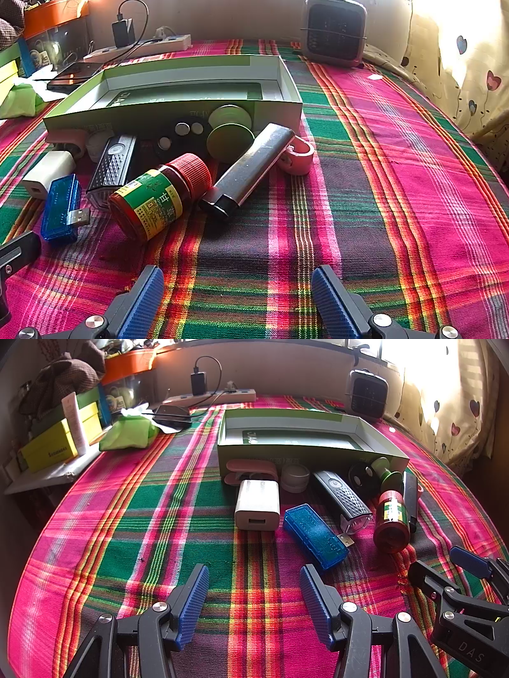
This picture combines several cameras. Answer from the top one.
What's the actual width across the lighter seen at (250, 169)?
2.0 cm, roughly.
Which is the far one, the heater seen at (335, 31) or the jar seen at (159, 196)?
The heater, I'd say.
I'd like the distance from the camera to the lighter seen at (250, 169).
It's roughly 15.3 cm from the lens.
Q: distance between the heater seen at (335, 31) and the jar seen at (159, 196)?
~42.6 cm
